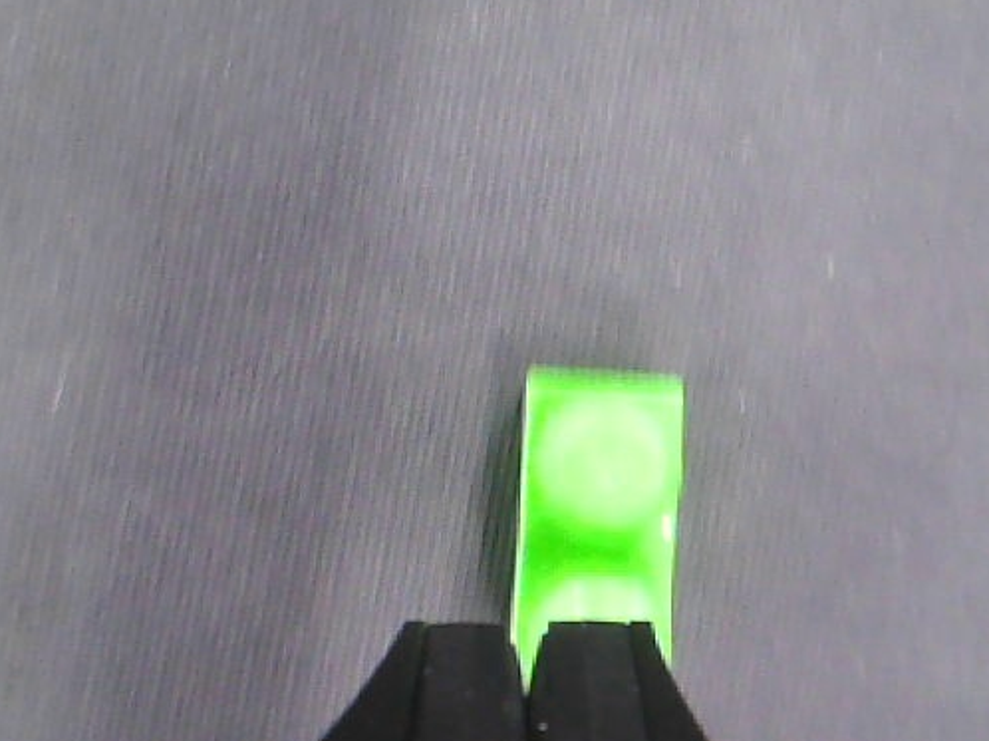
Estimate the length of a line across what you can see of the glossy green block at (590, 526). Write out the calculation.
Real size ≈ 2.7 cm
Edge pixels: (519, 522), (673, 532)
Size in pixels = √((673 − 519)² + (532 − 522)²) = 154 px
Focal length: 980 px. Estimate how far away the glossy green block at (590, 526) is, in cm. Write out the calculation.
Distance from the camera = focal length × real size / size in pixels = 980 × 2.7 / 154 = 17.2 cm
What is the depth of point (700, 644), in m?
0.21
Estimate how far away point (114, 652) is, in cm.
21.6
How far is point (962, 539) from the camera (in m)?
0.21
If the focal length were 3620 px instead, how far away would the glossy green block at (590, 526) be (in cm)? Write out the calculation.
Distance from the camera = focal length × real size / size in pixels = 3620 × 2.7 / 154 = 63.5 cm
